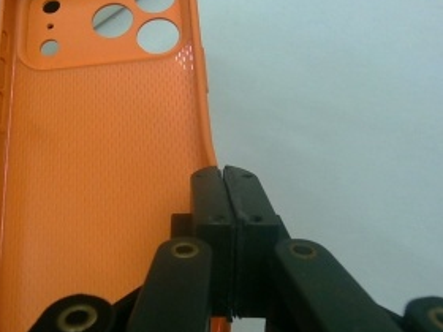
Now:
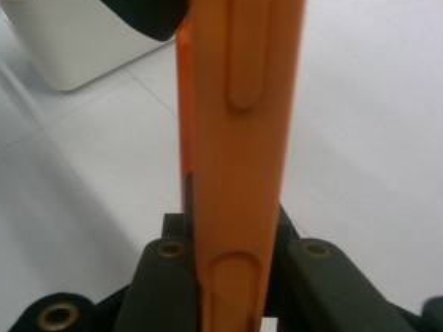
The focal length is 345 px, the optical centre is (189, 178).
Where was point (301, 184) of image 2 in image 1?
hidden
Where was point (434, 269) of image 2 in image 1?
[313, 208]
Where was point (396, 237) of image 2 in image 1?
[280, 187]
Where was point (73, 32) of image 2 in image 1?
out of view
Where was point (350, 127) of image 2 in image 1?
[238, 96]
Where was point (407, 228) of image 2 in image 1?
[290, 177]
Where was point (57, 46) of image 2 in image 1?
out of view
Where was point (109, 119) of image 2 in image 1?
hidden
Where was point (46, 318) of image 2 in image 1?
on the gripper
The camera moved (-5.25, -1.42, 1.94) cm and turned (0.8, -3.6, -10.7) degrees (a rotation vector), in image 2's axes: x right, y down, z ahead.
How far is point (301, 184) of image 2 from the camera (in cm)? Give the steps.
Match in image 1: hidden, so can't triangulate
Estimated depth ~ 23.5 cm
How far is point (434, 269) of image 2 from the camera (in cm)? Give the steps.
Match in image 1: (313, 208)
Lens distortion: small
With the camera's turn undone = (313, 208) rotated by (-0.8, 3.6, 10.7) degrees = (330, 239)
Shift in x = 330 - 434 = -104 px
Pixels from centre = 330 - 189 = 141 px
Depth = (focal length * move right - pixels from centre * move ahead) / shift = (345 * (-5.25) - 141 * 1.94) / (-104) = (-1811.25 - 273.54) / (-104) = -2084.79 / (-104) = 20.0 cm
